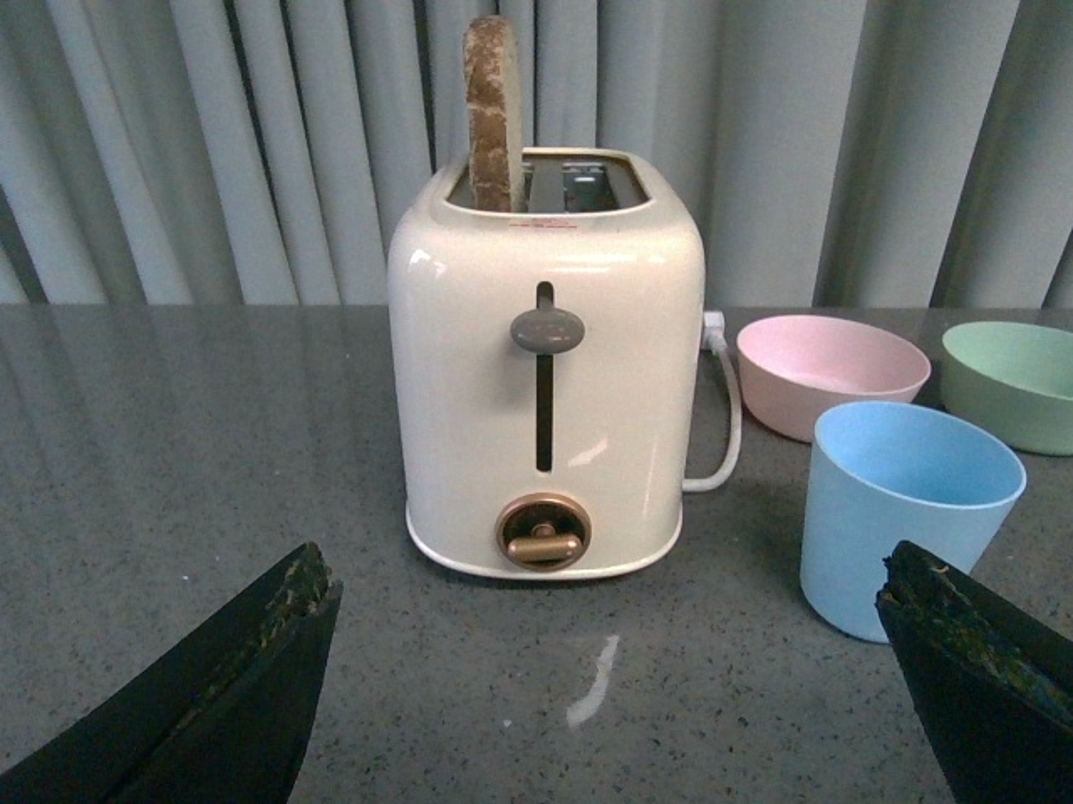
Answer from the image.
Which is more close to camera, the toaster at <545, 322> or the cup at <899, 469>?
The toaster is closest.
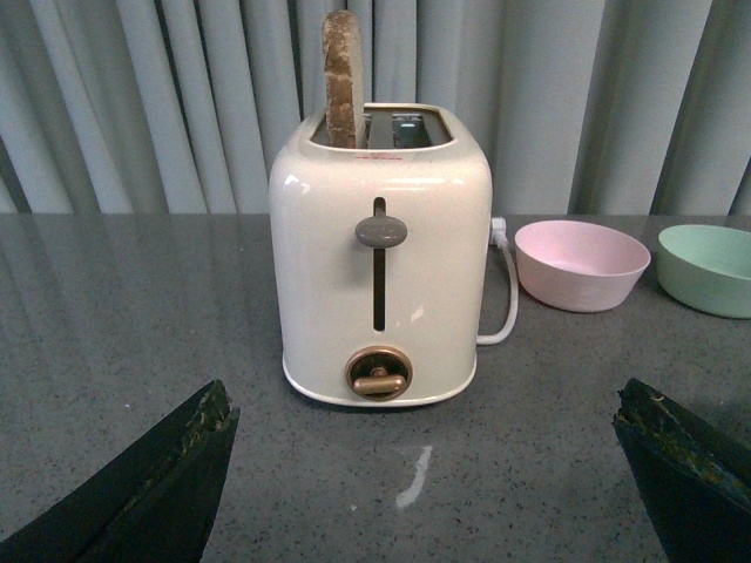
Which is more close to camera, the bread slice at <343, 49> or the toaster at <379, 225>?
The toaster is closest.
